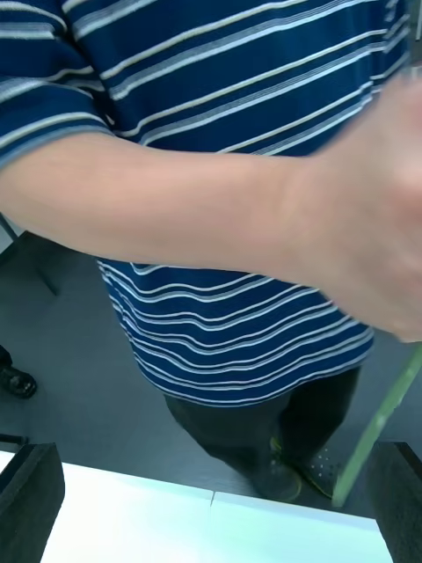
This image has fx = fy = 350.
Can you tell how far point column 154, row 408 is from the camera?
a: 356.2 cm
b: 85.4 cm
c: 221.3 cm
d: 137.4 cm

d

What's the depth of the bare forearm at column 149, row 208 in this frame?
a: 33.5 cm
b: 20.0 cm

b

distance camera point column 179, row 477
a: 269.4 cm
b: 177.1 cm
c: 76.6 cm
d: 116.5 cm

d

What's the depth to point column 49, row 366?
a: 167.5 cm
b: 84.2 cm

a

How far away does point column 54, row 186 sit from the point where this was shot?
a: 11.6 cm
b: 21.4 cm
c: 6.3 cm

b

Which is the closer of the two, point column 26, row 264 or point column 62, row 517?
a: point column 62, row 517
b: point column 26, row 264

a

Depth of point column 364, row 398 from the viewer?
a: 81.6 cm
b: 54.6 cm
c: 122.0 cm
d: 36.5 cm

c

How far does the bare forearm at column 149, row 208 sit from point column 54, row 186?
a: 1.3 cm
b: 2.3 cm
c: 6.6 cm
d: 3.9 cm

c

